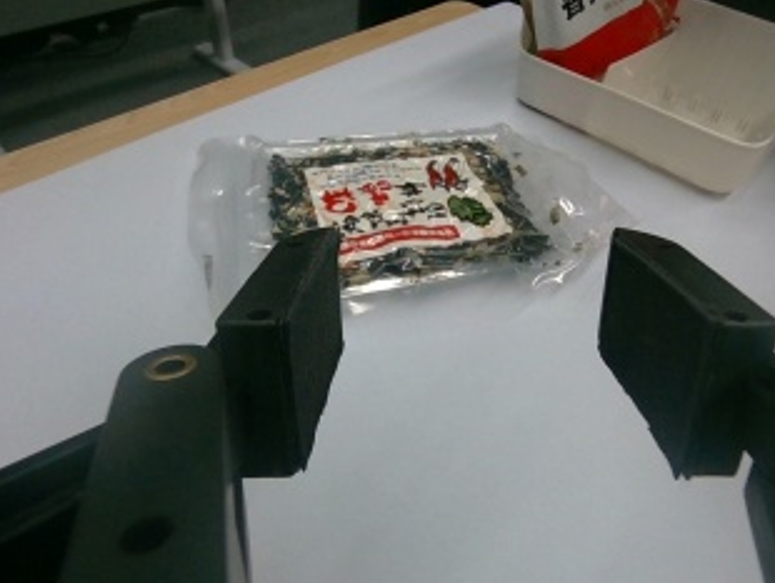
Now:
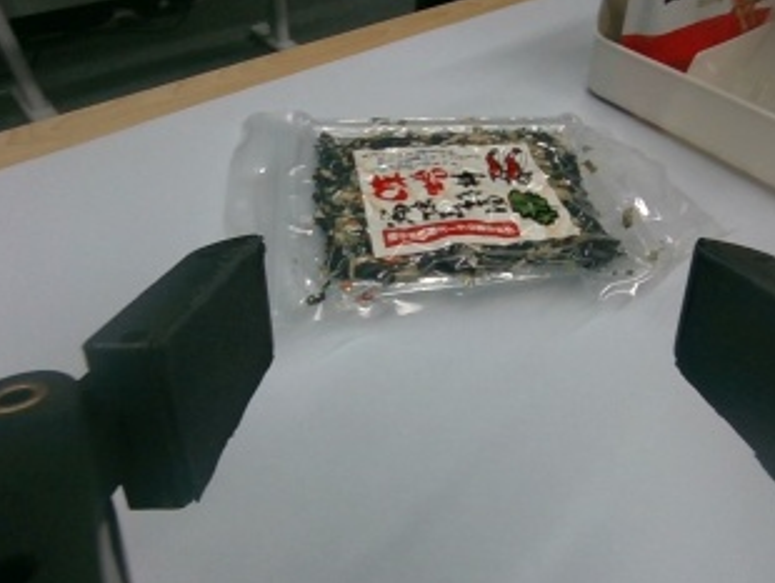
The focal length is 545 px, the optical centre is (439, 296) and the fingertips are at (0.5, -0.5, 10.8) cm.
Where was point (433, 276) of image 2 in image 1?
[383, 278]
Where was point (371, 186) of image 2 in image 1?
[322, 201]
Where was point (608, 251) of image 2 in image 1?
[538, 245]
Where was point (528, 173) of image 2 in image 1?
[465, 181]
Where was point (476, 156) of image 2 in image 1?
[417, 167]
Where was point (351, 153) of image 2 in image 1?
[302, 172]
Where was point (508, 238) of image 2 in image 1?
[449, 240]
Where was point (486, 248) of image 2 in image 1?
[429, 251]
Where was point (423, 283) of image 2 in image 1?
[374, 285]
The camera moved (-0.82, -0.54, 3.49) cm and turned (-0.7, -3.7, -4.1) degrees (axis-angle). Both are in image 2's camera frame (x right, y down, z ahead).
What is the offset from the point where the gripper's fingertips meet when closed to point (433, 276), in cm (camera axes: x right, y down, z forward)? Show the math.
Match in image 1: (383, 278)
Lens distortion: small
Corrected for the turn = (383, 278) rotated by (0.7, 3.7, 4.1) degrees = (420, 269)
Shift in x = 420 − 433 = -13 px
Pixels from centre = 420 − 439 = -19 px
Depth = (focal length × move right − pixels from centre × move ahead) ÷ shift = (545 × (-0.82) − (-19) × 3.49) ÷ (-13) = (-446.9 − (-66.31)) ÷ (-13) = -380.59 ÷ (-13) = 29.3 cm
Right of the camera = (x − centre x) × depth ÷ focal length = (433 − 439) × 29.3 ÷ 545 = -0.3 cm
Down from the camera = (y − centre y) × depth ÷ focal length = (276 − 296) × 29.3 ÷ 545 = -1.1 cm
From the fingertips = (right, down, depth) − fingertips = (-0.3, -1.1, 29.3) − (0.5, -0.5, 10.8) = (-0.8, -0.6, 18.5) cm
Is that point where the fingertips would close? no
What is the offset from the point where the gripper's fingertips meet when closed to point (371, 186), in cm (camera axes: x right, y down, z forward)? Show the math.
Match in image 1: (322, 201)
Lens distortion: small
Corrected for the turn = (322, 201) rotated by (0.7, 3.7, 4.1) degrees = (365, 188)
Shift in x = 365 − 371 = -6 px, too small to triangulate
Depth by eye ≈ 32.7 cm
Right of the camera = (x − centre x) × depth ÷ focal length = (371 − 439) × 32.7 ÷ 545 = -4.1 cm
Down from the camera = (y − centre y) × depth ÷ focal length = (186 − 296) × 32.7 ÷ 545 = -6.6 cm
From the fingertips = (right, down, depth) − fingertips = (-4.1, -6.6, 32.7) − (0.5, -0.5, 10.8) = (-4.6, -6.1, 21.9) cm
Is that point where the fingertips would close? no
